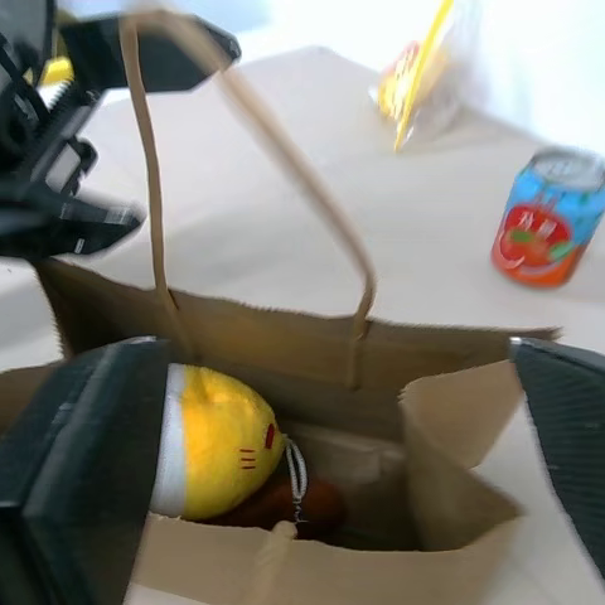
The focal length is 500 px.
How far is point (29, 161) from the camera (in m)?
0.188
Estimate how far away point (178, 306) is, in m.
0.224
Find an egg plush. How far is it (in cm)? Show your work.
Pixel: (221, 450)
Opposite edges: (211, 516), (230, 377)
Span in pixels = √((230 - 211)² + (516 - 377)²) = 140 px
Physical span ≈ 6.2 cm
Depth = focal length × physical span / span in pixels = 500 × 6.2 / 140 = 22.1 cm
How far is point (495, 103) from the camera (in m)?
0.571
